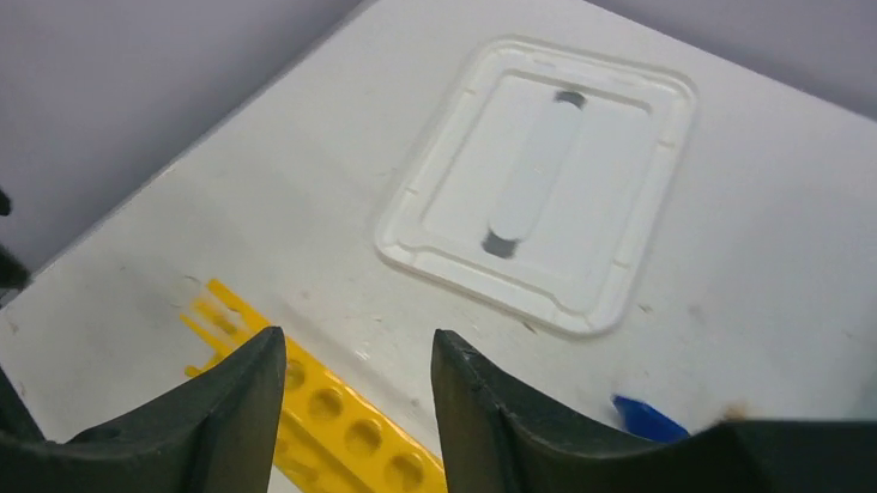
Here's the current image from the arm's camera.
Operator: What's the camera depth reading for the yellow holed rack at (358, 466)?
A) 98 mm
B) 307 mm
C) 173 mm
Robot: B
